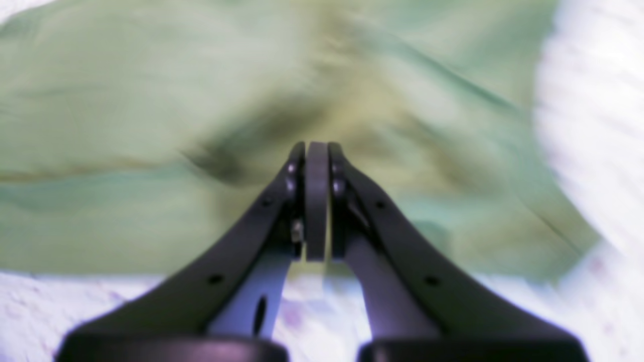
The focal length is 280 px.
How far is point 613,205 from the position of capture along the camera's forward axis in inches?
6.13

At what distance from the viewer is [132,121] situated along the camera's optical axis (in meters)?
0.219

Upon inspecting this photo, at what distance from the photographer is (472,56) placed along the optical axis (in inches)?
6.53

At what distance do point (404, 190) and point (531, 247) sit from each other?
82 mm

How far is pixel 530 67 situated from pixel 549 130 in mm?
38

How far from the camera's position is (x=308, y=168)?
9.5 cm

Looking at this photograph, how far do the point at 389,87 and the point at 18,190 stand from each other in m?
0.330

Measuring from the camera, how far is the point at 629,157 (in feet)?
0.500

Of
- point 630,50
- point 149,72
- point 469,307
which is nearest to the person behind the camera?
point 469,307

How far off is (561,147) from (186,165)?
0.811 ft

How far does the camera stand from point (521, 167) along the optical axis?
0.164 metres

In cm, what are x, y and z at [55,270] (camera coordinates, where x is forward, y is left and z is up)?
(23.7, 23.3, -7.8)

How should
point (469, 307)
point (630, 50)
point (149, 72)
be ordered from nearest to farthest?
point (469, 307) → point (630, 50) → point (149, 72)

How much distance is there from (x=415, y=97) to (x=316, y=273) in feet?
0.440

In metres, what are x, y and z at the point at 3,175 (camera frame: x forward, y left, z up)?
(0.246, 0.291, 0.005)

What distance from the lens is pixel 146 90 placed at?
0.709 feet

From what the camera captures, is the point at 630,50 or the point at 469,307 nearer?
the point at 469,307

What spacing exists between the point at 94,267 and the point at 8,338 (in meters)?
0.128

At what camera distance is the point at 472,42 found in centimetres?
16.5

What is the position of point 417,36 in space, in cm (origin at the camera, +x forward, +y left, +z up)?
(17.2, -5.9, 9.1)

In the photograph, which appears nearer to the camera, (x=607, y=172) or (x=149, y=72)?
(x=607, y=172)

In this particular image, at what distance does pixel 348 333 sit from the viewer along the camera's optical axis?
19.0 cm

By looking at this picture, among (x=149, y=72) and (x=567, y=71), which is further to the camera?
(x=149, y=72)
